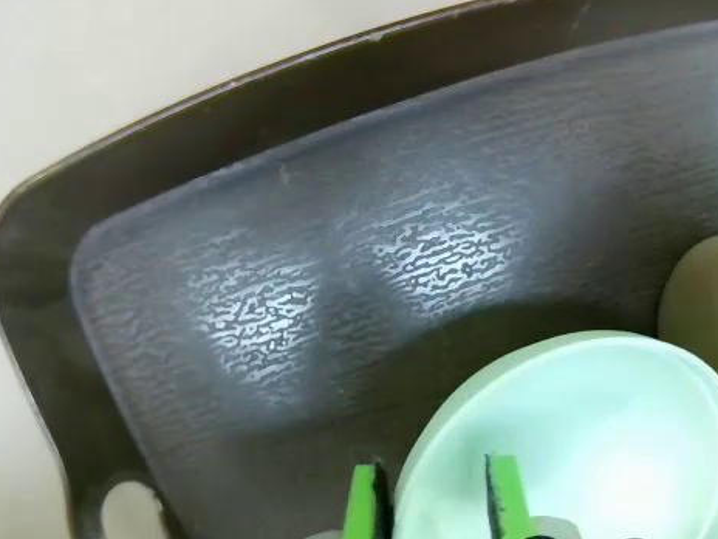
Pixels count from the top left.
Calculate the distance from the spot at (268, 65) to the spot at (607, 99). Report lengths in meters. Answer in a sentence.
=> The distance separating the spot at (268, 65) and the spot at (607, 99) is roughly 0.126 meters.
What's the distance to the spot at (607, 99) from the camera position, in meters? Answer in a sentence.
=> From the viewpoint of this photo, the spot at (607, 99) is 0.195 meters away.
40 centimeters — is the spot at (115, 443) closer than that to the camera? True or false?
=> True
